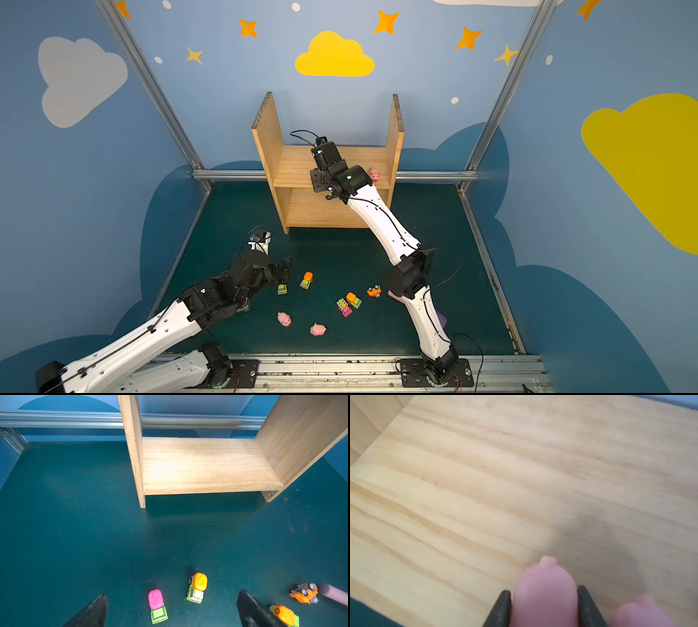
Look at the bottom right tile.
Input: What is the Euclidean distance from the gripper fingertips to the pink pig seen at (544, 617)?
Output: Roughly 0.9 inches.
